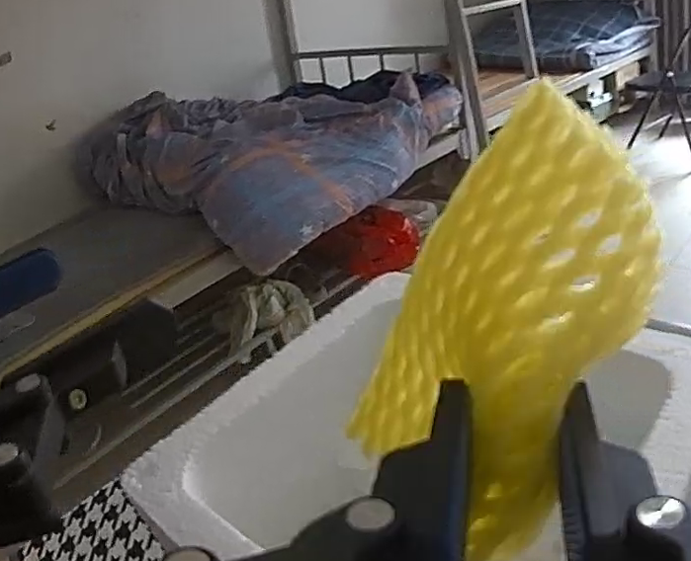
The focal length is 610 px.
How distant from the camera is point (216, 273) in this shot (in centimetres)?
156.5

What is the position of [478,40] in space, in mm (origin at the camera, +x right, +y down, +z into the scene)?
(718, -1372, 3221)

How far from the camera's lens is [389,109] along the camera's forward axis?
165.6 centimetres

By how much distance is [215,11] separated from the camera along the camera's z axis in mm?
2350

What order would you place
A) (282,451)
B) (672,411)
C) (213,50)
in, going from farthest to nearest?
(213,50)
(282,451)
(672,411)

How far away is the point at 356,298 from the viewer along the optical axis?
0.297 metres

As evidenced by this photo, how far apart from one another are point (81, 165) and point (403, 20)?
1877 mm

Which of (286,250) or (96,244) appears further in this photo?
(96,244)

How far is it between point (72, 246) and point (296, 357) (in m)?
1.770

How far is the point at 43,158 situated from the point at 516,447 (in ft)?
7.536

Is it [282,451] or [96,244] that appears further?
[96,244]

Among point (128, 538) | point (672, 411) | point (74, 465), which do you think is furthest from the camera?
point (74, 465)

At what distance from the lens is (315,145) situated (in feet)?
5.105

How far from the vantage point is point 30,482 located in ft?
0.356

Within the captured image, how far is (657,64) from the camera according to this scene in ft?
10.304

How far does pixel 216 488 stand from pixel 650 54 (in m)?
3.707

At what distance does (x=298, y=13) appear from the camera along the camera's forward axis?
2.615 metres

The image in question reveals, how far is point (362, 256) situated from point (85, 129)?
3.833 ft

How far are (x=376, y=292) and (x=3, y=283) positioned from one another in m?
0.175

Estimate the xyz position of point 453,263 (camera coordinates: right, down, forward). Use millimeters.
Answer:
(22, -4, 124)

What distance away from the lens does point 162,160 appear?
5.954 feet

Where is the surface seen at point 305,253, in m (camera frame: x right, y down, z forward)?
(-0.137, -0.091, 2.094)

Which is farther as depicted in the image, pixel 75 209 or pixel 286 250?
pixel 75 209
